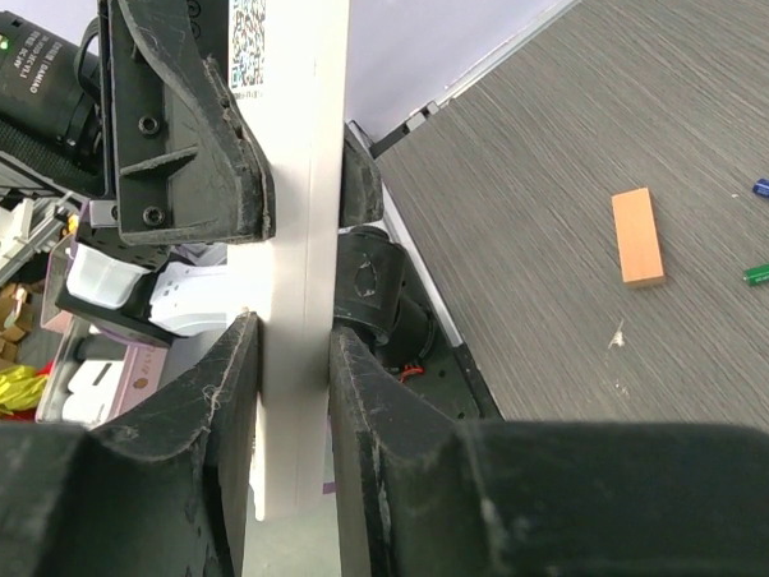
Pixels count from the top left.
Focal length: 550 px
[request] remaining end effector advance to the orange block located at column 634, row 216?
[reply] Around 21.1 cm forward.
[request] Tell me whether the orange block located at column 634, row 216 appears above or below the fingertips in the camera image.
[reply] The orange block located at column 634, row 216 appears above the fingertips in the camera image.
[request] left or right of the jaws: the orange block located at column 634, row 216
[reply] Right!
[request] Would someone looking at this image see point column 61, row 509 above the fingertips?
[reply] No.
